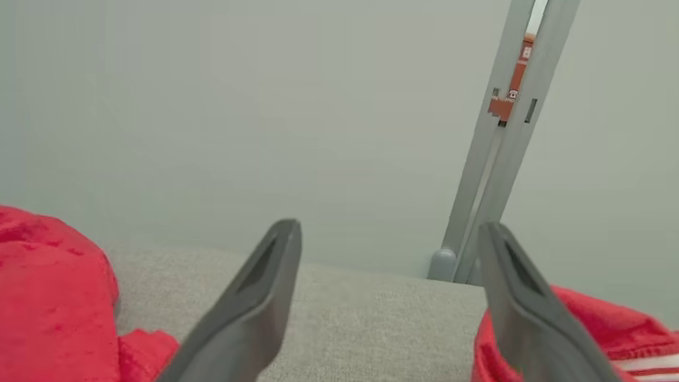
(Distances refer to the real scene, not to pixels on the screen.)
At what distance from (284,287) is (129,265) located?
0.312m

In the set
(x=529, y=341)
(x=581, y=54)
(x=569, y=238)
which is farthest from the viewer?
(x=569, y=238)

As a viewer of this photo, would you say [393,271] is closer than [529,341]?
No

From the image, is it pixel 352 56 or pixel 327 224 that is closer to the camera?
pixel 352 56

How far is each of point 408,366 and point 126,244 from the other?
260 mm

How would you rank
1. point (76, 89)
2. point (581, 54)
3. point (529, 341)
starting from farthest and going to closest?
point (76, 89)
point (581, 54)
point (529, 341)

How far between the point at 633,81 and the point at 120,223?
30.49 inches

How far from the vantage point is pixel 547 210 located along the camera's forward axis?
665 millimetres

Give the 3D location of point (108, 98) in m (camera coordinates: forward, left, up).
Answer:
(0.628, 0.311, 0.124)

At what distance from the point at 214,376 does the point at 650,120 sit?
717mm

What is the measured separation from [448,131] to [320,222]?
0.237m

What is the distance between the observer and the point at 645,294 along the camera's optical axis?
716 millimetres

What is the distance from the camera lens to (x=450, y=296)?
1.270 ft

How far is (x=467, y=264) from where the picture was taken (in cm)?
71.2

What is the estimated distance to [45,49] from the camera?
0.603 m

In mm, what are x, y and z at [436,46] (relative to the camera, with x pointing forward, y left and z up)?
(588, -128, 190)

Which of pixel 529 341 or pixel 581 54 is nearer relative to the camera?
pixel 529 341

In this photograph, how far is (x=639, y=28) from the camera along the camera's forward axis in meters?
0.558

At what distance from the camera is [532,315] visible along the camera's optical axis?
0.249ft

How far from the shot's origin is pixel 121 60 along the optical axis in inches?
23.89

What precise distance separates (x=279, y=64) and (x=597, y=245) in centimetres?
56.2

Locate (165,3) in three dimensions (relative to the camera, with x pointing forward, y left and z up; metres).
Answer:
(0.578, 0.217, 0.234)

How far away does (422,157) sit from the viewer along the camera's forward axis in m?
0.648
